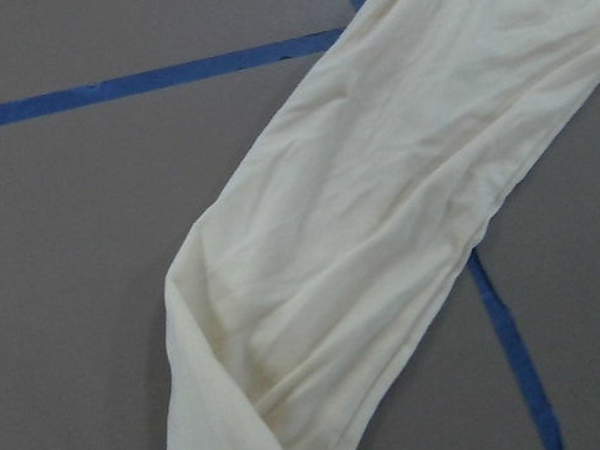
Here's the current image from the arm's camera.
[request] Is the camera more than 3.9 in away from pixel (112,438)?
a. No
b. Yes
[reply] b. Yes
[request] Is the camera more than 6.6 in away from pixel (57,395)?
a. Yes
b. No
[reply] a. Yes
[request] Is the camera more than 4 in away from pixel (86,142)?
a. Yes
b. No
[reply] a. Yes
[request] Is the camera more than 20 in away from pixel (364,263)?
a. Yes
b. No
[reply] b. No
